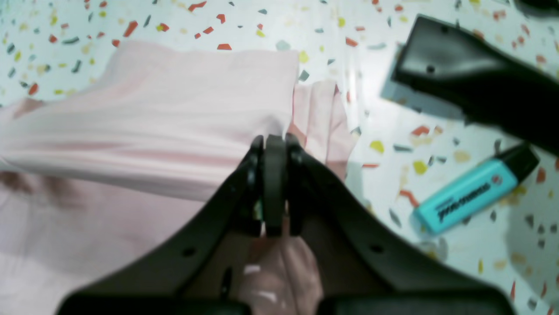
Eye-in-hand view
the spot at column 443, row 42 distance from viewpoint (inches) ... 9.0
the spot at column 12, row 90 observed depth (inches) ... 9.4
the spot at column 461, row 248 depth value (inches) ... 7.6
measured depth of the spot at column 72, row 15 (inches) ... 10.3
the spot at column 117, row 78 distance from viewpoint (inches) ... 9.1
distance between the spot at column 401, row 75 and the spot at column 443, row 42 (inches) ... 2.1
distance between the spot at column 12, row 90 and the spot at column 117, row 78 (inches) ... 4.6
distance between the spot at column 461, row 248 and the spot at column 398, row 129 (inches) ... 4.4
